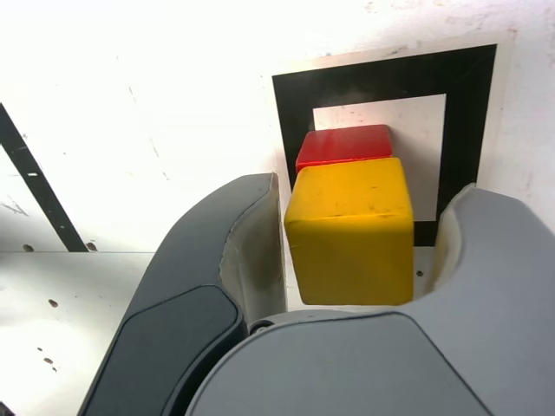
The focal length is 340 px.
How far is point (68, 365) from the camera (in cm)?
38.0
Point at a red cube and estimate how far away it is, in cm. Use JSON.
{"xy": [343, 145], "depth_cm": 15.0}
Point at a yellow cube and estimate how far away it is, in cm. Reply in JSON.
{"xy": [351, 230], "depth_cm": 10.8}
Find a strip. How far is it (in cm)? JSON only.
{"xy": [25, 172], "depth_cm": 23.4}
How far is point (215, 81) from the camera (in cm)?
17.3
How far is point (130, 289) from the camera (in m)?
0.281
